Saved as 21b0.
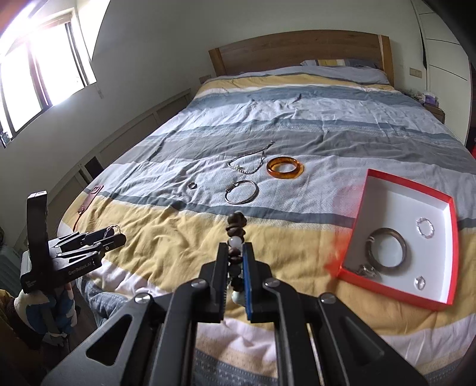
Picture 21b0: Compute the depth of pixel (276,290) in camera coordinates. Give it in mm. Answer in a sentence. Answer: I'd estimate 69 mm.
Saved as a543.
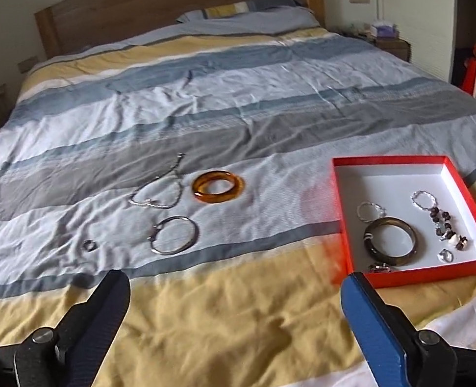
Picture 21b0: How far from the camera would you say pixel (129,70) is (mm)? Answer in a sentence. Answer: The camera is 1164 mm from pixel (129,70).
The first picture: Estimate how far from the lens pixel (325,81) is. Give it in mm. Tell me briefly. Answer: Looks like 990 mm.
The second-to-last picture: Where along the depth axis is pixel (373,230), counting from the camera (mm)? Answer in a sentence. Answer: It's about 227 mm away.
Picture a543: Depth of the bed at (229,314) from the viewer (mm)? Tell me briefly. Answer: Roughly 302 mm.
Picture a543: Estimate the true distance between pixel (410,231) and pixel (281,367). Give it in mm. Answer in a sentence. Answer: They're about 246 mm apart.
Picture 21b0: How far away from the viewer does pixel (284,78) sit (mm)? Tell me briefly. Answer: About 1128 mm.
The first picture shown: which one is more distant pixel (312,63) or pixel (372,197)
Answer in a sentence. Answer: My answer is pixel (312,63).
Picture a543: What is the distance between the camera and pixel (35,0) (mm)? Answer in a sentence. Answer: It's 1328 mm away.
